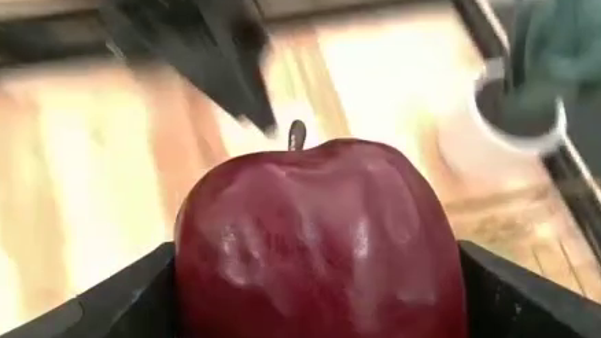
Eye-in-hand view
the depth at point x=342, y=308?
Answer:
~76mm.
Tell which is farther away: point x=423, y=8 or point x=148, y=66.
Answer:
Point x=423, y=8.
Say the depth of point x=494, y=102.
Answer:
~416mm.
When you look at this photo, can you tell me which of the two, point x=497, y=50 or point x=258, y=337, is positioned farther away from the camera that took it?
Answer:
Point x=497, y=50.
I'd like the distance from the camera to point x=483, y=18.
Answer:
~555mm.
how far is point x=497, y=50 from point x=494, y=102 in real life
Answer:
~154mm.
